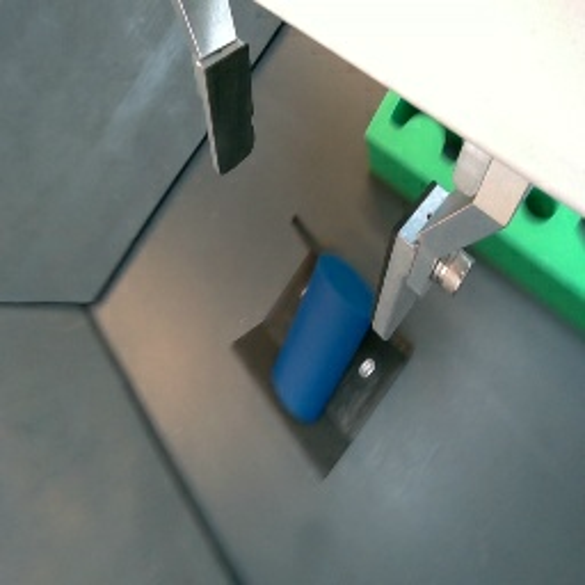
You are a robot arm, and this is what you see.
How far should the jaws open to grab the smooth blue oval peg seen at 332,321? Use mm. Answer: Looks like 53mm.
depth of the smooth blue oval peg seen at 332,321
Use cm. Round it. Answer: Its depth is about 26cm.
